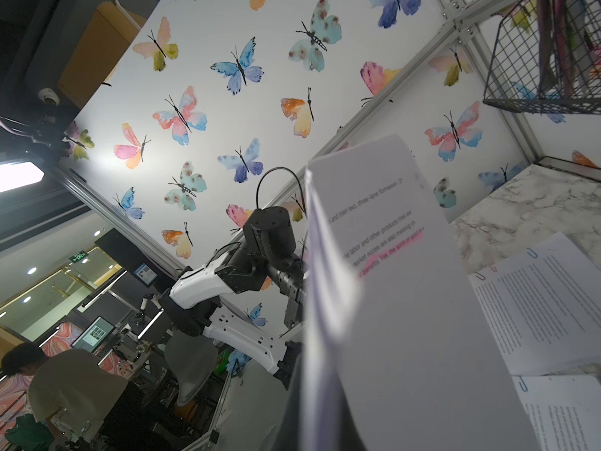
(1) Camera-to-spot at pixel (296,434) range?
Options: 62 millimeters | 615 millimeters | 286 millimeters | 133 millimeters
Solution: 62 millimeters
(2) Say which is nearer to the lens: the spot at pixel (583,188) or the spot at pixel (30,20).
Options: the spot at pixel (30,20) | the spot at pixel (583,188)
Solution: the spot at pixel (583,188)
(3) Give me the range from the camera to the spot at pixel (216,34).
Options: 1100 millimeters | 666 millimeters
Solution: 666 millimeters
